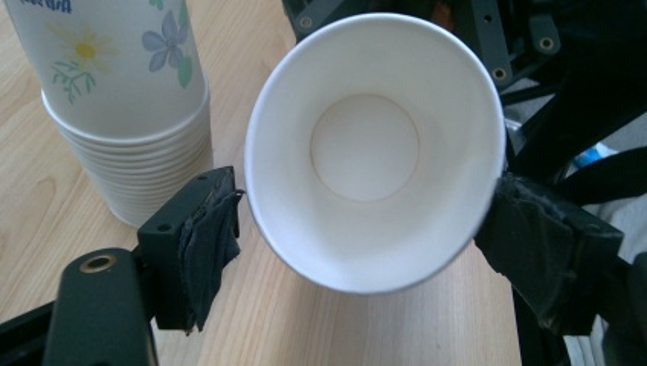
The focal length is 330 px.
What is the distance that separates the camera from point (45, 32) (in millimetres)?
109

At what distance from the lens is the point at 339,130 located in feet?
0.424

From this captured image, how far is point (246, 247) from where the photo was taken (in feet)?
0.752

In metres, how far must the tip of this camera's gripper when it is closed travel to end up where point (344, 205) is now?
0.024

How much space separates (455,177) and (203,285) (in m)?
0.076

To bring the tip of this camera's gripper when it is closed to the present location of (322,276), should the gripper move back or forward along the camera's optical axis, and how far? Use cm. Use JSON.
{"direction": "back", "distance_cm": 1.9}

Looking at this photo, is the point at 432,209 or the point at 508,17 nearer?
the point at 432,209

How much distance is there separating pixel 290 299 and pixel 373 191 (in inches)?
4.55

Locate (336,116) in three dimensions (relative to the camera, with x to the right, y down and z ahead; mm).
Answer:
(5, -25, 124)

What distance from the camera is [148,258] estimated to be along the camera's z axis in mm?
67

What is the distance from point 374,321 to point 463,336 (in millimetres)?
66

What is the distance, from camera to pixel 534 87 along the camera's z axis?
1.176 m

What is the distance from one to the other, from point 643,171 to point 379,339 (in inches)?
11.42

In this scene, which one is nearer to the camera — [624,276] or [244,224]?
[624,276]

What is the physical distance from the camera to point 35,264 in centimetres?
19.5

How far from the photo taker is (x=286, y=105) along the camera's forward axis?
0.307ft

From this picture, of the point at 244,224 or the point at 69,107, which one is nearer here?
the point at 69,107

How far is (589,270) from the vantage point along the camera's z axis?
67mm

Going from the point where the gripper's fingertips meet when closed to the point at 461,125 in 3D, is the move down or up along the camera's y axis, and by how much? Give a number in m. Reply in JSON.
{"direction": "up", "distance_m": 0.018}

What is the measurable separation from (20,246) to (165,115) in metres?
0.142

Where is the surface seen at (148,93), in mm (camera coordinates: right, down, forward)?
(-71, -37, 135)

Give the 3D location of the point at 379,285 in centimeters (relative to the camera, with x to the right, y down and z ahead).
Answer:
(1.6, 2.9, 9.3)

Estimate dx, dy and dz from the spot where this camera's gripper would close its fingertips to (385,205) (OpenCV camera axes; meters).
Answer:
(0.015, 0.007, 0.022)

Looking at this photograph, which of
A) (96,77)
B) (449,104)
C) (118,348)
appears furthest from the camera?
(96,77)

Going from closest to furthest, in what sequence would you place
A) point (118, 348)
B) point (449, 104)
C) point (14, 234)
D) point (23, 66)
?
point (118, 348), point (449, 104), point (14, 234), point (23, 66)

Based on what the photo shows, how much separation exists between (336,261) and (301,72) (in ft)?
0.182

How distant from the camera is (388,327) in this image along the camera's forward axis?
0.729 ft
